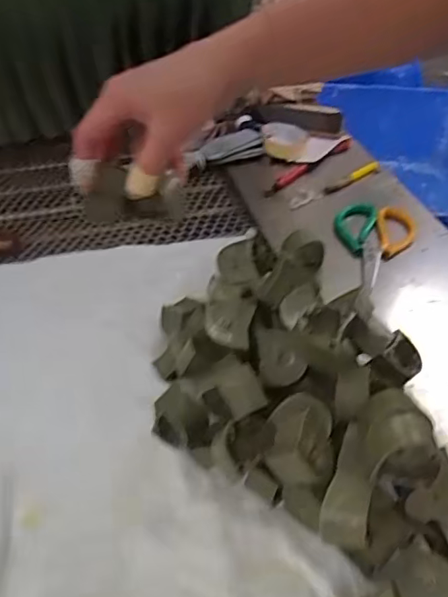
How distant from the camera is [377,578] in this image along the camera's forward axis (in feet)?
1.224

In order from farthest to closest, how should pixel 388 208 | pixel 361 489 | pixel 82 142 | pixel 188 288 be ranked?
pixel 388 208, pixel 188 288, pixel 82 142, pixel 361 489

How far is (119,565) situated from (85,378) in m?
0.186

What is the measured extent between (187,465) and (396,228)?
0.430 metres

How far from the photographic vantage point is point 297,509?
1.367 ft

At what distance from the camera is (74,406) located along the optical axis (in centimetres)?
48.7

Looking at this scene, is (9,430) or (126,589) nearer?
(126,589)

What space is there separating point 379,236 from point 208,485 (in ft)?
1.321

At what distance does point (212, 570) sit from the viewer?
38.3cm

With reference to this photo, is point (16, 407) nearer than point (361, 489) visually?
No

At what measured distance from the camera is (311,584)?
0.374m

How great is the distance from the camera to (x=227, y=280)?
23.43 inches

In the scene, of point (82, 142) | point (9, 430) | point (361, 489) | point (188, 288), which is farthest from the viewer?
point (188, 288)

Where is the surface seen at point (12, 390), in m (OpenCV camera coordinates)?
(-0.198, 0.086, 0.487)

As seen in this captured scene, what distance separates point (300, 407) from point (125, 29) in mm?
729

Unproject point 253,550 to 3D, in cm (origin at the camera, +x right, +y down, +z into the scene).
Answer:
(2.3, 19.6, 39.4)

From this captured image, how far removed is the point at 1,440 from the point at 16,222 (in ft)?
1.158

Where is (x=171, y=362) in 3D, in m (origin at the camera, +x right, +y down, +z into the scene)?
(-0.051, 0.062, 0.498)

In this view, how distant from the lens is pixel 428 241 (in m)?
0.657

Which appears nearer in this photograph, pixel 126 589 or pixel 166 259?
pixel 126 589

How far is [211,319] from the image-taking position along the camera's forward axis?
45.7 cm

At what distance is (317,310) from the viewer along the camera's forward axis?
40.9 cm

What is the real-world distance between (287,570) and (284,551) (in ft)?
0.046
